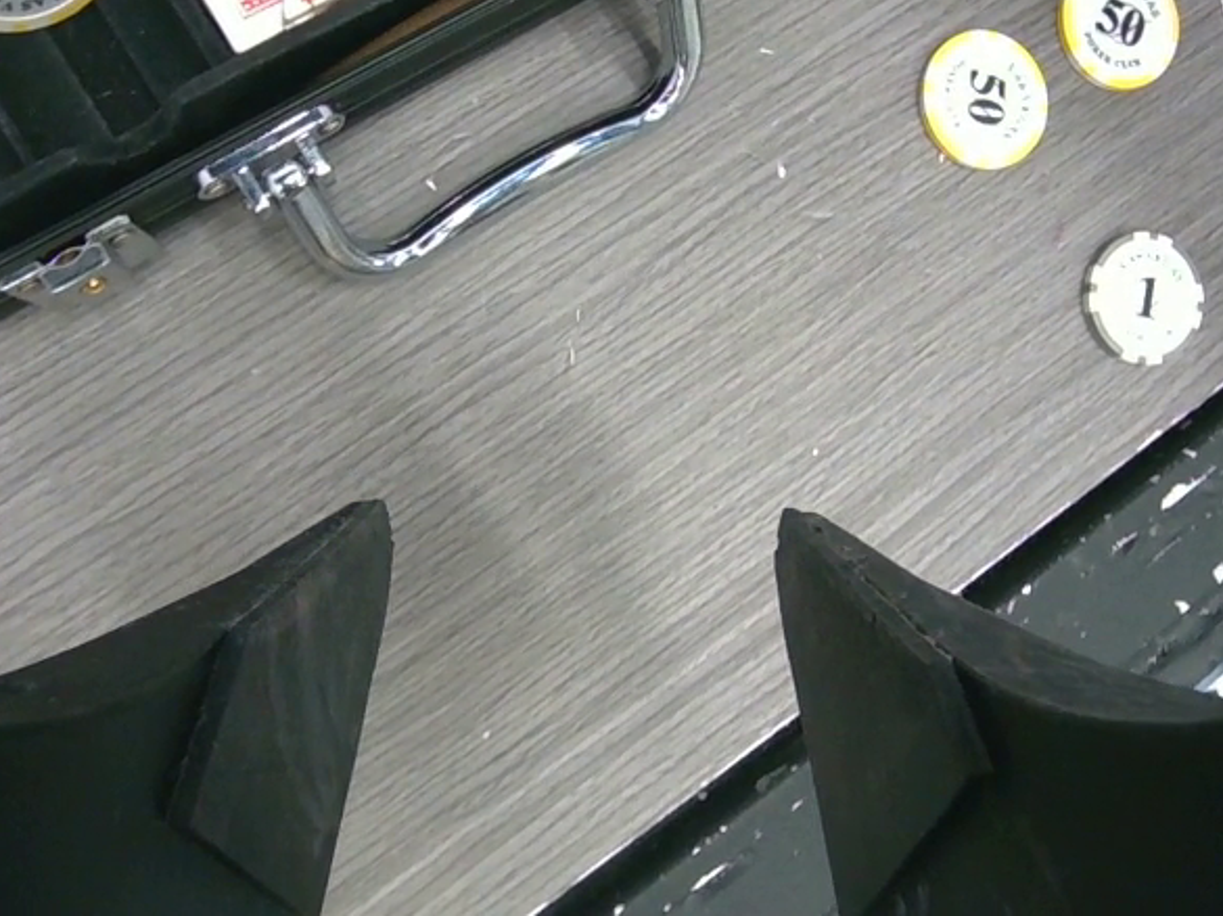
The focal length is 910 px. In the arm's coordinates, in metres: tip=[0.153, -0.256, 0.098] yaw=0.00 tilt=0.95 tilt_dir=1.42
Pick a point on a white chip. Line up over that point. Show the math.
White chip: pixel (1140, 289)
Spot straight below the gripper: (514, 507)
Gap right in the picture ≈ 0.186 m
Gap up in the picture ≈ 0.063 m
Picture right, in the arm's axes = (cos(yaw), sin(yaw)) = (cos(0.00), sin(0.00)) = (1.000, 0.000)
Picture up, in the arm's axes = (-sin(yaw), cos(yaw)) = (0.000, 1.000)
Move = gap right * picture right + gap up * picture up = 0.186 * (1.000, 0.000) + 0.063 * (0.000, 1.000) = (0.186, 0.063) m
Goal = tip + move = (0.153, -0.256) + (0.186, 0.063) = (0.339, -0.193) m
Length of the move = sqrt(0.186^2 + 0.063^2) = 0.196 m
Lined up before moving (within 0.02 m)? 0.196 >= 0.02, so no
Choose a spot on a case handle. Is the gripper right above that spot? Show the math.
Case handle: pixel (279, 168)
Spot straight below the gripper: (514, 507)
Gap right in the picture ≈ -0.055 m
Gap up in the picture ≈ 0.074 m
Picture right, in the arm's axes = (cos(yaw), sin(yaw)) = (cos(0.00), sin(0.00)) = (1.000, 0.000)
Picture up, in the arm's axes = (-sin(yaw), cos(yaw)) = (0.000, 1.000)
Move = gap right * picture right + gap up * picture up = -0.055 * (1.000, 0.000) + 0.074 * (0.000, 1.000) = (-0.055, 0.074) m
Goal = tip + move = (0.153, -0.256) + (-0.055, 0.074) = (0.098, -0.182) m
Length of the move = sqrt((-0.055)^2 + 0.074^2) = 0.092 m
Lined up (within 0.02 m)? 0.092 >= 0.02, so no
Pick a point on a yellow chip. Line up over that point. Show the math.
Yellow chip: pixel (985, 105)
Spot straight below the gripper: (514, 507)
Gap right in the picture ≈ 0.134 m
Gap up in the picture ≈ 0.114 m
Picture right, in the arm's axes = (cos(yaw), sin(yaw)) = (cos(0.00), sin(0.00)) = (1.000, 0.000)
Picture up, in the arm's axes = (-sin(yaw), cos(yaw)) = (0.000, 1.000)
Move = gap right * picture right + gap up * picture up = 0.134 * (1.000, 0.000) + 0.114 * (0.000, 1.000) = (0.134, 0.114) m
Goal = tip + move = (0.153, -0.256) + (0.134, 0.114) = (0.287, -0.142) m
Length of the move = sqrt(0.134^2 + 0.114^2) = 0.176 m
Lined up before moving (within 0.02 m)? 0.176 >= 0.02, so no
